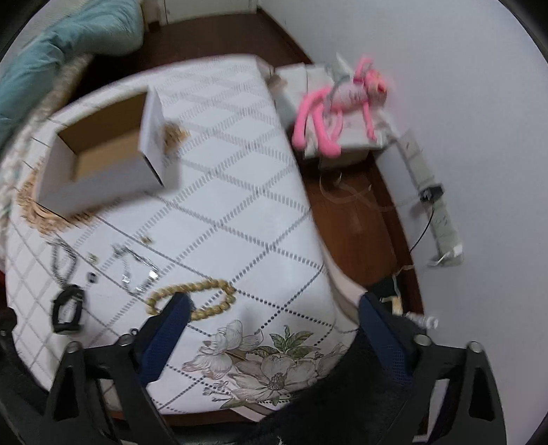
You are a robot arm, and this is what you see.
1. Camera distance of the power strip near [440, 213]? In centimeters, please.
Looks like 51 centimetres.
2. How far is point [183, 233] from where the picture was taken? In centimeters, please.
Roughly 23 centimetres from the viewpoint.
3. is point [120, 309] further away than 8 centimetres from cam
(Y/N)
Y
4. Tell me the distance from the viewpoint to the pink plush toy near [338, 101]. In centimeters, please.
Around 63 centimetres.
